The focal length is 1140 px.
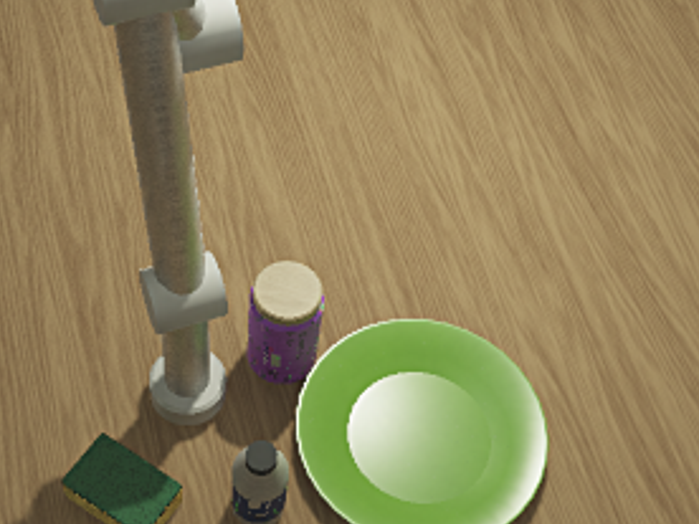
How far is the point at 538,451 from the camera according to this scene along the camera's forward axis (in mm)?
1178

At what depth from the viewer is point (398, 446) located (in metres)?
1.185

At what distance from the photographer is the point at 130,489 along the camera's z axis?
1.093 metres

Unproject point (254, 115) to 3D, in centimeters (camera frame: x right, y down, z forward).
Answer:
(-11.8, -18.1, 142.2)

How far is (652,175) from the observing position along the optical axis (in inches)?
56.20

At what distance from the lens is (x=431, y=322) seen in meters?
1.250

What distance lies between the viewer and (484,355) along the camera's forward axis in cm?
123.9

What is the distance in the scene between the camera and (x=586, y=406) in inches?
48.75

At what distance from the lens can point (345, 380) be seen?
3.984ft

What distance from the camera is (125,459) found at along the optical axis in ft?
3.643

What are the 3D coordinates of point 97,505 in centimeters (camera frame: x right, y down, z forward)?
(-24.2, 23.4, 108.1)

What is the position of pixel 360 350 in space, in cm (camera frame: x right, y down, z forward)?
(1.2, 9.6, 123.0)
